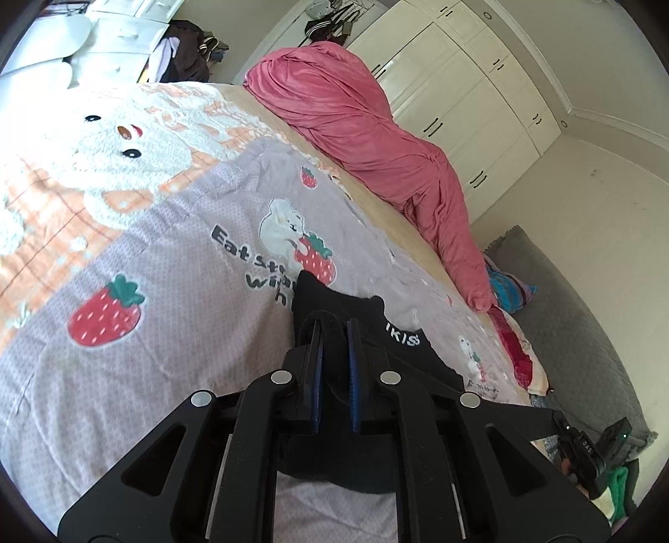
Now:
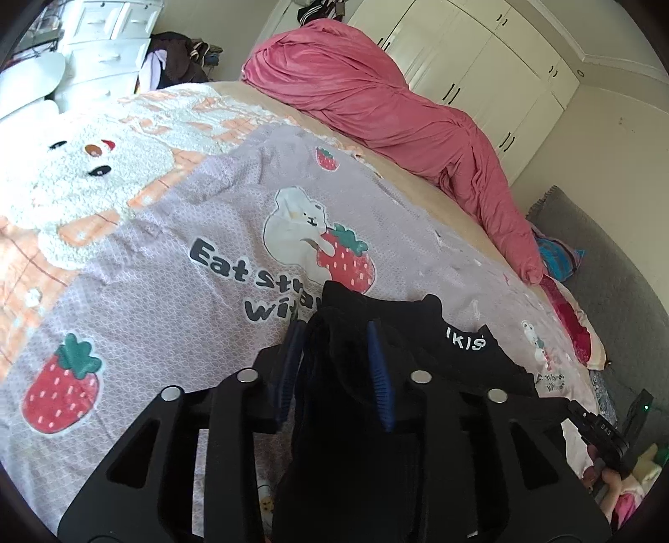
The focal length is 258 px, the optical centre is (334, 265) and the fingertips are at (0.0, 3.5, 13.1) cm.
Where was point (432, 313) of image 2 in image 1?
[376, 310]
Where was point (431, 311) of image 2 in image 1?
[375, 308]
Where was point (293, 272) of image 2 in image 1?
[279, 261]
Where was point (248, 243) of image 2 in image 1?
[250, 235]
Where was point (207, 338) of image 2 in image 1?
[221, 293]
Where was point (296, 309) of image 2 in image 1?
[279, 285]
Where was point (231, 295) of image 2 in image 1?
[237, 268]
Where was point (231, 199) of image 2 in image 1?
[238, 200]
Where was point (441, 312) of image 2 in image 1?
[383, 310]
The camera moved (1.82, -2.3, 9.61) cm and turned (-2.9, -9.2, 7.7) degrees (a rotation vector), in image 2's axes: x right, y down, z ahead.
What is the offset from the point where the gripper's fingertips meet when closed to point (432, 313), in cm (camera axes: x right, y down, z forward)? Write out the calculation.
Match in image 1: (376, 310)
Lens distortion: too large to triangulate
Depth by eye ≈ 29.2 cm
Right of the camera ≈ 11.8 cm
Down from the camera ≈ 5.8 cm
Offset = (right, down, depth) − fingertips = (11.8, 5.8, 29.2) − (0.0, 3.5, 13.1) = (11.8, 2.3, 16.1) cm
If I closed now, would that point be between the fingertips? no
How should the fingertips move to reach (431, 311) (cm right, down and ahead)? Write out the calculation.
Match in image 1: (375, 308)
Lens distortion: too large to triangulate
Depth by eye ≈ 29.3 cm
Right of the camera ≈ 11.8 cm
Down from the camera ≈ 5.5 cm
Offset = (right, down, depth) − fingertips = (11.8, 5.5, 29.3) − (0.0, 3.5, 13.1) = (11.8, 2.0, 16.2) cm
If I closed now, would that point be between the fingertips? no
